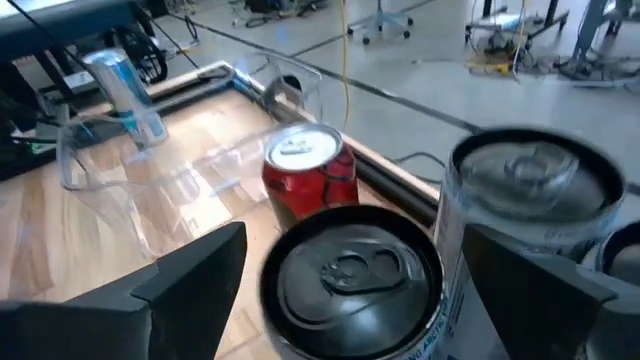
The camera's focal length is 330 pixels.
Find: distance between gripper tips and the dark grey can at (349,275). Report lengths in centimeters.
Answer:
1.6 centimeters
